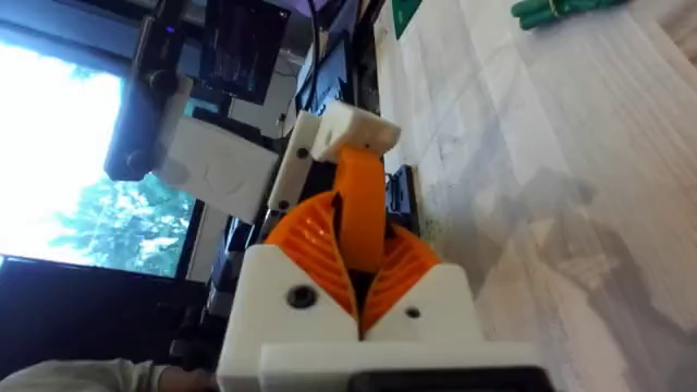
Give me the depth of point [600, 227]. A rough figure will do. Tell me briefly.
Point [600, 227] appears at a camera distance of 25 cm.
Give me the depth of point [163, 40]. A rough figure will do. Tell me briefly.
Point [163, 40] appears at a camera distance of 29 cm.
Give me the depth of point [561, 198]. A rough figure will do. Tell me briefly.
Point [561, 198] appears at a camera distance of 29 cm.
